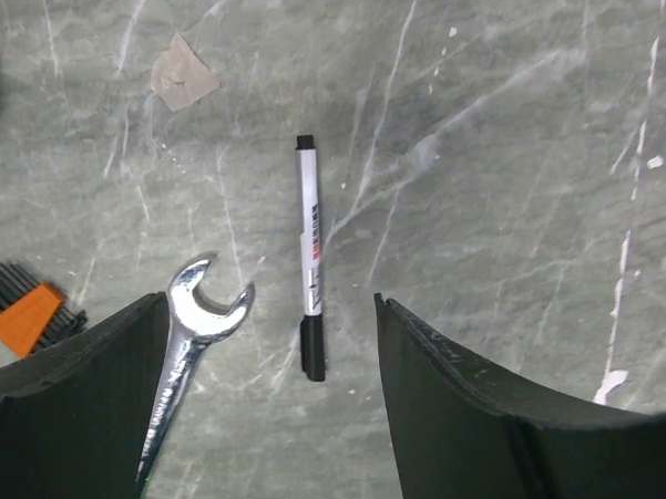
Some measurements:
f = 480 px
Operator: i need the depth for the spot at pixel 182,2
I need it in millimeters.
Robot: 241 millimeters
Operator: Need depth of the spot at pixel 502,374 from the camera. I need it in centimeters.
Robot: 9.2 centimeters
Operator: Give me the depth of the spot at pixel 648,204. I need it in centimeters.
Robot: 27.1 centimeters
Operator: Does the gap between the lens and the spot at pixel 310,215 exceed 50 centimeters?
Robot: no
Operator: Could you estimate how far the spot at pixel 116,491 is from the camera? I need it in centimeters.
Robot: 10.3 centimeters
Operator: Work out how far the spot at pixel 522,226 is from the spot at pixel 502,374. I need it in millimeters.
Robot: 198 millimeters
